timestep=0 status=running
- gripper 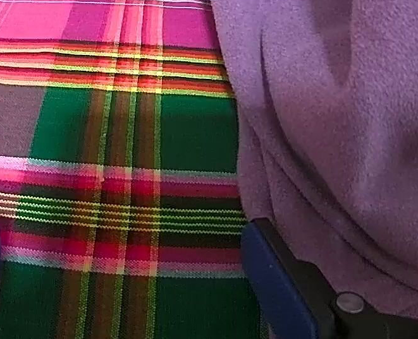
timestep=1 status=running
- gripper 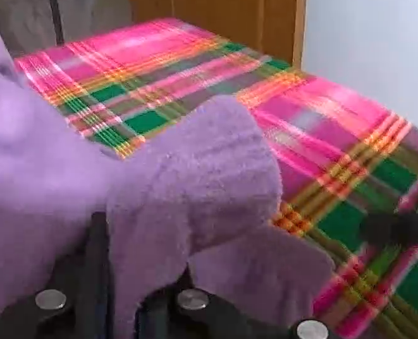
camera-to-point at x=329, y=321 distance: 205 millimeters
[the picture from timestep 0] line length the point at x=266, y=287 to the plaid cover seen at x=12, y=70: 134 millimeters
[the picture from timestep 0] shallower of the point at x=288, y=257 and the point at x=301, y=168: the point at x=288, y=257
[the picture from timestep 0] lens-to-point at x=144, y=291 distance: 115 millimeters
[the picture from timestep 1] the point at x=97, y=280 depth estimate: 81 millimeters
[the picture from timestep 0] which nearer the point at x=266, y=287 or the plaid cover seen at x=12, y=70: the point at x=266, y=287
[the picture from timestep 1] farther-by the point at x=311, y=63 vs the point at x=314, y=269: 1068 millimeters
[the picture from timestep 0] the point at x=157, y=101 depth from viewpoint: 154 millimeters
